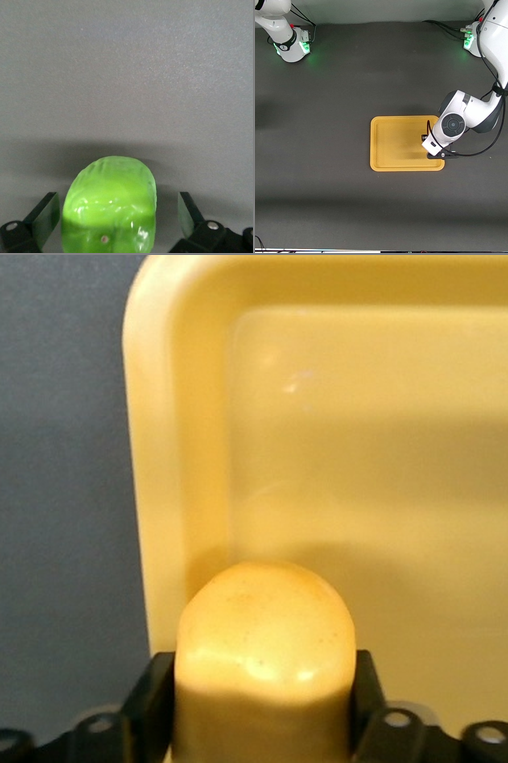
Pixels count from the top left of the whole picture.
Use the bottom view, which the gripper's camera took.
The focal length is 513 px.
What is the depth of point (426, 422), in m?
0.172
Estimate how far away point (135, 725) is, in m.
0.121
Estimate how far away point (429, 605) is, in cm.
19.2
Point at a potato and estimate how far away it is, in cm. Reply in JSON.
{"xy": [265, 633], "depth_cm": 13.2}
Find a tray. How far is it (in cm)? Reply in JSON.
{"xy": [464, 448], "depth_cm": 17.4}
